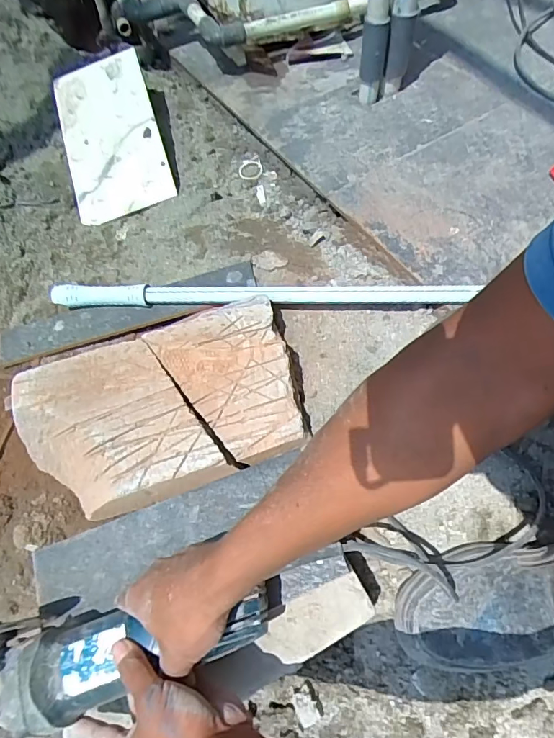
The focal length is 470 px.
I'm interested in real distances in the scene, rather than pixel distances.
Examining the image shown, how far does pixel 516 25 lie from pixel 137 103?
737 mm

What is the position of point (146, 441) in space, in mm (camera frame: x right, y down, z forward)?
(-149, 83, 538)

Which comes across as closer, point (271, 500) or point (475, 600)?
point (271, 500)

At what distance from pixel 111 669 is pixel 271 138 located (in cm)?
79.1

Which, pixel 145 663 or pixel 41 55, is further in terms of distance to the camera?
pixel 41 55

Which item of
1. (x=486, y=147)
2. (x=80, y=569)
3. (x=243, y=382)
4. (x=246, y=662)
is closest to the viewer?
(x=246, y=662)

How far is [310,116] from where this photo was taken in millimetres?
834

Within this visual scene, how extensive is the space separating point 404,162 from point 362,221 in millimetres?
151

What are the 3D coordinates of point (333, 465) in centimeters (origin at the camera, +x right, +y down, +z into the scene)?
(3.7, 6.2, 30.2)

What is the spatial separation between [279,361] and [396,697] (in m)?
0.370

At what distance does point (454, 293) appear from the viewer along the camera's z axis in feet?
1.928

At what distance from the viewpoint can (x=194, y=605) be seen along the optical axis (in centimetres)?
33.3

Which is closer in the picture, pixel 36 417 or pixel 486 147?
pixel 36 417

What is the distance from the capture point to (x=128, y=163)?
809 mm

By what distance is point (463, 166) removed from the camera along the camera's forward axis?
2.405ft

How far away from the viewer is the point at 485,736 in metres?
0.442

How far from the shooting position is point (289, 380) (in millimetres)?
563

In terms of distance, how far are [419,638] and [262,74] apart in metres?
0.978

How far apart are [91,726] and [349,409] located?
0.330 meters

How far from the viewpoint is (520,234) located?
2.143 ft

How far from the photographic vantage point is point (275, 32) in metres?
0.914

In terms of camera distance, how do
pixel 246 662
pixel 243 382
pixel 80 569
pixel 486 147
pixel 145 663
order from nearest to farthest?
pixel 145 663 < pixel 246 662 < pixel 80 569 < pixel 243 382 < pixel 486 147

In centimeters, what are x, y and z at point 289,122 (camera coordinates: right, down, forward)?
(2.2, -43.4, 83.0)
